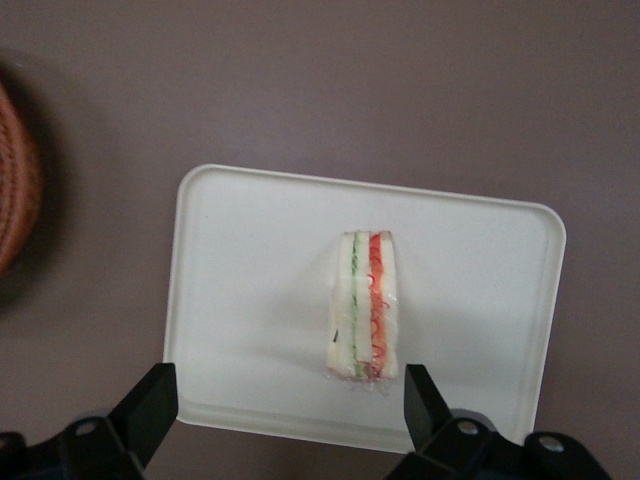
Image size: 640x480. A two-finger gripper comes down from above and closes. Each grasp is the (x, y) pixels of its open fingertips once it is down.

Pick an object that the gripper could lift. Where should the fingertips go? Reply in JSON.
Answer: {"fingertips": [[320, 304], [405, 305]]}

